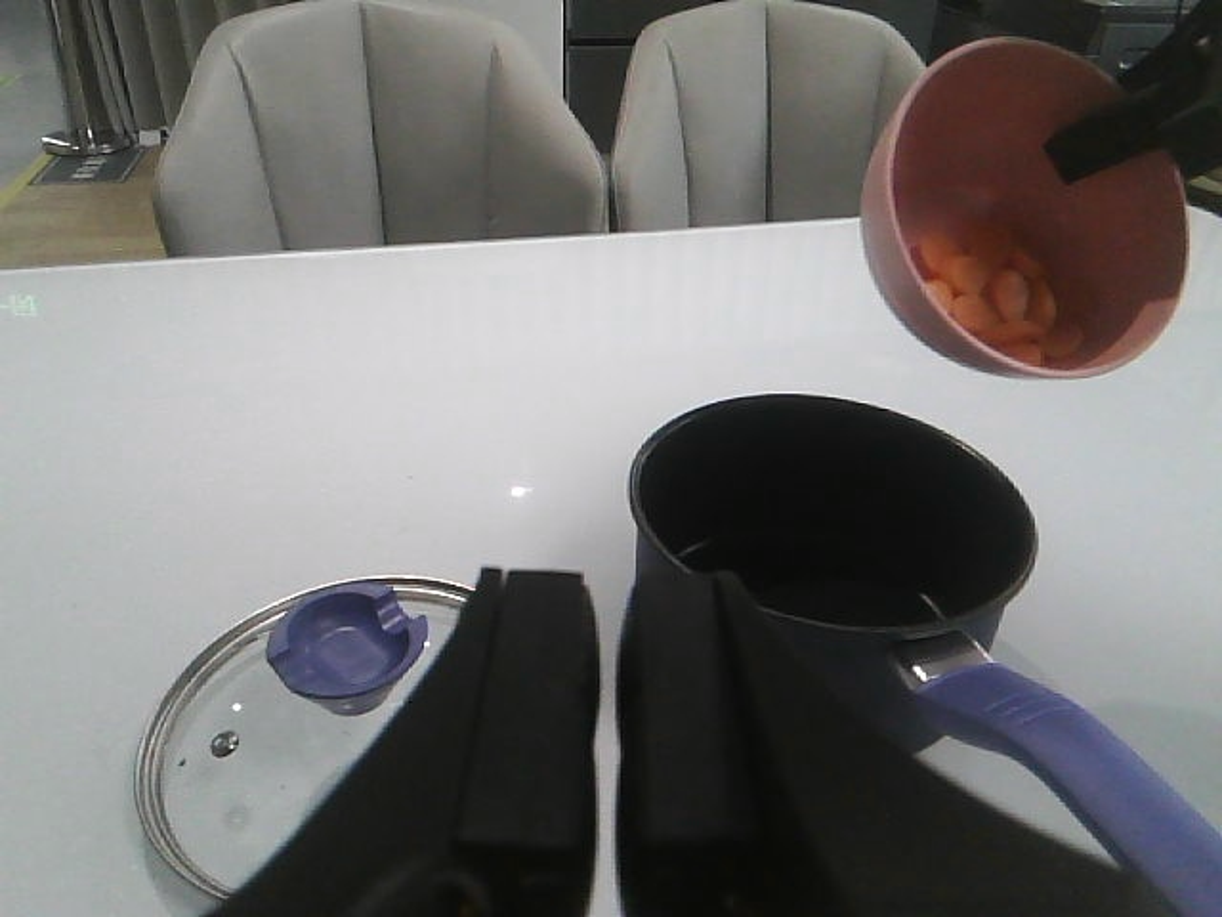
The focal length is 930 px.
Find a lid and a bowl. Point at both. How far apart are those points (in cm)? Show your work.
Lid: pixel (270, 715), depth ≈ 40.9 cm
Bowl: pixel (965, 182), depth ≈ 40.7 cm
Gap across the image ≈ 37.9 cm
Depth gap = 40.9 - 40.7 = 0.2 cm
Total distance = √(gap across the image² + depth gap²) = √(37.9² + 0.2²) = 37.9 cm
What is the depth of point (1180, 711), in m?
0.422
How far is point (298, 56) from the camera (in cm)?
105.9
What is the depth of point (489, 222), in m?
1.140
